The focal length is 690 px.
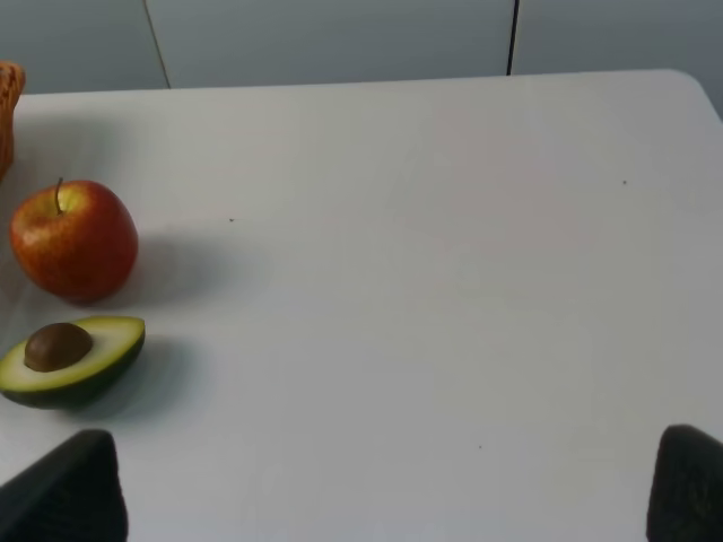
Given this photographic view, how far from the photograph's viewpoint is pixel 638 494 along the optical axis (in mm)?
391

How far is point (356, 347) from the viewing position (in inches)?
18.19

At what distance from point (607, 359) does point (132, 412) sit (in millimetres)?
305

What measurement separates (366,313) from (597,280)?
0.168m

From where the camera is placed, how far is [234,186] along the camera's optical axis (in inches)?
22.87

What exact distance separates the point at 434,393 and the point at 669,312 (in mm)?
177

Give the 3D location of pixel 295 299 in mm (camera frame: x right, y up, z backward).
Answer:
(-49, -19, -492)

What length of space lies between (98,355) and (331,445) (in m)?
0.155

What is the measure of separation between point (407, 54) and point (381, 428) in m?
0.554

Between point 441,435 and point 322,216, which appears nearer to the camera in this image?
point 441,435

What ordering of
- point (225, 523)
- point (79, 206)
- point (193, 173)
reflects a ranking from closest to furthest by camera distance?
point (225, 523) < point (79, 206) < point (193, 173)

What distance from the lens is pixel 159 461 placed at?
0.410 metres

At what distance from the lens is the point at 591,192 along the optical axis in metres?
0.563

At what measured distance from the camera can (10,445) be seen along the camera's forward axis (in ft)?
1.377

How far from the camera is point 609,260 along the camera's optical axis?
510mm

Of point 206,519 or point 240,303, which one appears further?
point 240,303

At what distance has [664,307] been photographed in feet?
1.571

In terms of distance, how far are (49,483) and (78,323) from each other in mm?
382

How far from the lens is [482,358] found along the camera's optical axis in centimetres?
45.4

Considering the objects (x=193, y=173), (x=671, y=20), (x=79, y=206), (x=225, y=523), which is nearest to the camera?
(x=225, y=523)

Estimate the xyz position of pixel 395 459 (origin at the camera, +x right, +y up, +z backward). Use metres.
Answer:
(0.019, -0.110, -0.407)

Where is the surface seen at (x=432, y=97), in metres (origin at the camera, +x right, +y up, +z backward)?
(0.065, 0.168, -0.663)
